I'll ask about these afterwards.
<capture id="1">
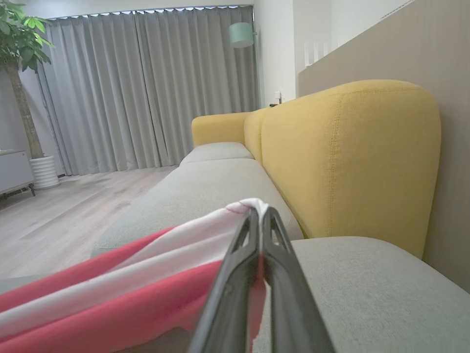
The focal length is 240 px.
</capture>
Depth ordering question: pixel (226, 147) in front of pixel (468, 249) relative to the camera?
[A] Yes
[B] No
[B] No
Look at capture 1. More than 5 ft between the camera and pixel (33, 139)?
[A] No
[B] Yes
[B] Yes
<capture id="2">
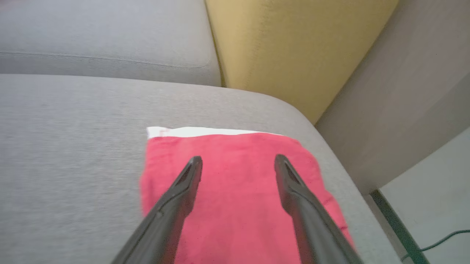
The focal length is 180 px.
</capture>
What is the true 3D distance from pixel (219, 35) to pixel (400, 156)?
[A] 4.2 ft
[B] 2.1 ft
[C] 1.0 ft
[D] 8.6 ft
[B] 2.1 ft
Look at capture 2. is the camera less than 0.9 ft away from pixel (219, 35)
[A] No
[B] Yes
[A] No
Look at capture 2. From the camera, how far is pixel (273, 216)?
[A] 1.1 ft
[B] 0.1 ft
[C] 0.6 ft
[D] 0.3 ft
[C] 0.6 ft
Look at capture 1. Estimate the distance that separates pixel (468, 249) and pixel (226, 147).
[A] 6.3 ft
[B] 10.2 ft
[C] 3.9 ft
[A] 6.3 ft
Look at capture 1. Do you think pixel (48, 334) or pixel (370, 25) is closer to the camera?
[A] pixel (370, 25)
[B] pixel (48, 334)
[B] pixel (48, 334)
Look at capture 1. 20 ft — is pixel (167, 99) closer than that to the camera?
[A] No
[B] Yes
[B] Yes
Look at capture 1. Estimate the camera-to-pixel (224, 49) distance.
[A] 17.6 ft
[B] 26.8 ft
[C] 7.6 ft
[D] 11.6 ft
[D] 11.6 ft
